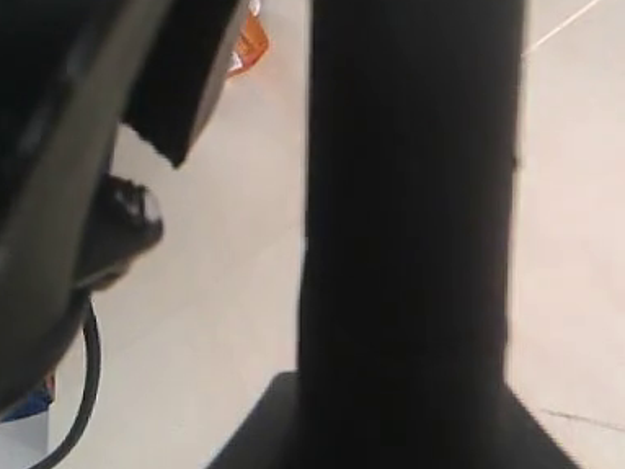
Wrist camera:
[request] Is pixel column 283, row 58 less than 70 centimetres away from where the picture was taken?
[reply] No
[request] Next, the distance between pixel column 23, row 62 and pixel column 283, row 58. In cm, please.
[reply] 103.4
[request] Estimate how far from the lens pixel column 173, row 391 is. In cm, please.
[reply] 65.8
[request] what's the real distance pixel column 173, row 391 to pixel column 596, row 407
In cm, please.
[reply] 35.1
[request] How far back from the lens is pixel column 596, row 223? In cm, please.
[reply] 52.4
